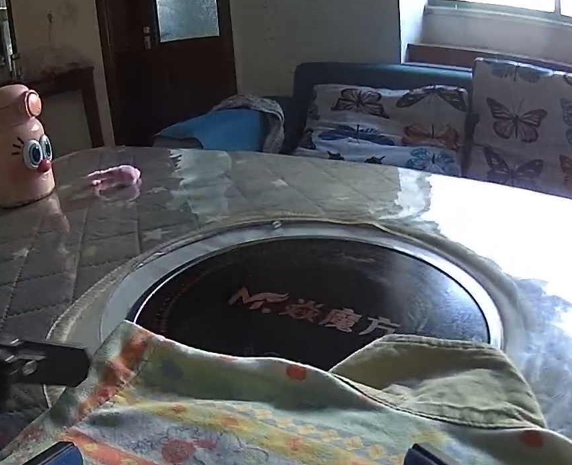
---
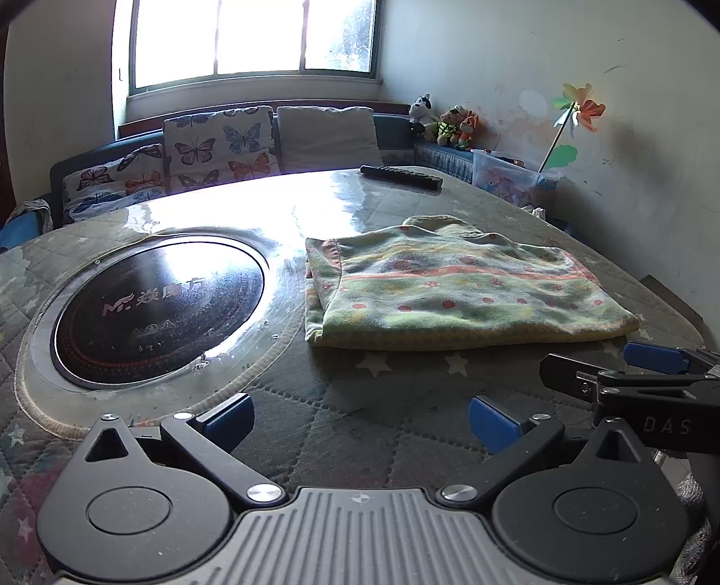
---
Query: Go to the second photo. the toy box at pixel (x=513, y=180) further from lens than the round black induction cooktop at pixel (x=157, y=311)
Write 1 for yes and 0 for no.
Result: 1
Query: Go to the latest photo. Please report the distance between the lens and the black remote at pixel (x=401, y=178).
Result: Approx. 0.61 meters
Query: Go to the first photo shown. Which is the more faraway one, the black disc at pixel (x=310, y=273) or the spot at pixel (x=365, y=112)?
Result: The spot at pixel (x=365, y=112)
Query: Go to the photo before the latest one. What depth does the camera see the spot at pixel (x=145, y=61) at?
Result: Approx. 2.71 meters
